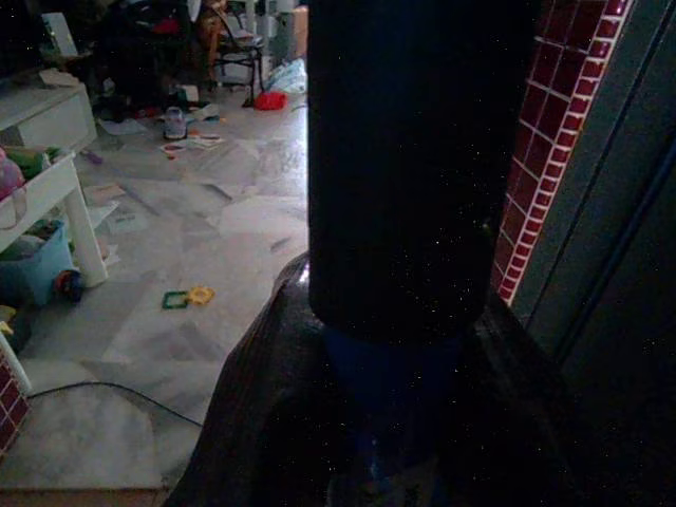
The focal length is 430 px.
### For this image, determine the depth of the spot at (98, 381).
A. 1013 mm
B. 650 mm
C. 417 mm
A

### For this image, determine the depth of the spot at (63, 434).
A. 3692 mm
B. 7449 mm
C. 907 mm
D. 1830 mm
C

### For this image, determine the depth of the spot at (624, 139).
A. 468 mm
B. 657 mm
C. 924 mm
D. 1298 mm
A

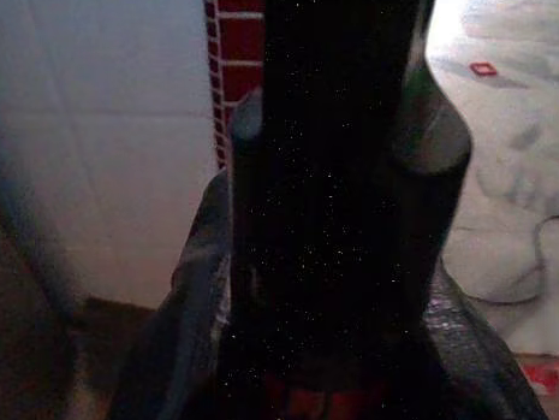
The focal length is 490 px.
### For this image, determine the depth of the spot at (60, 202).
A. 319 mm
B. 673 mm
B

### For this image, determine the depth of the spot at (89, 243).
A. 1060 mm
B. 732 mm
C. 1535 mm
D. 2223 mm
B

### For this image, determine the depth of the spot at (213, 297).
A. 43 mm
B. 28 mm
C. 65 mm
C

